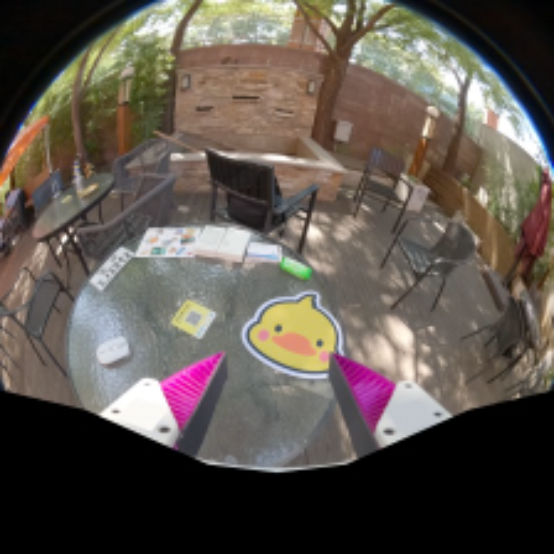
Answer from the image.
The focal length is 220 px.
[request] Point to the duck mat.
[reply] x=293, y=327
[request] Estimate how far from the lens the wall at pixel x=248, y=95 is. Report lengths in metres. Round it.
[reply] 2.72 m
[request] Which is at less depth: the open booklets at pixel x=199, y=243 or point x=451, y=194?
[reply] the open booklets at pixel x=199, y=243
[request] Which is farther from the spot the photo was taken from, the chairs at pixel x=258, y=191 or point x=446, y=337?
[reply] point x=446, y=337
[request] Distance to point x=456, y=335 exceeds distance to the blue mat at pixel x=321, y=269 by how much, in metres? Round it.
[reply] I can't find the blue mat in this picture.
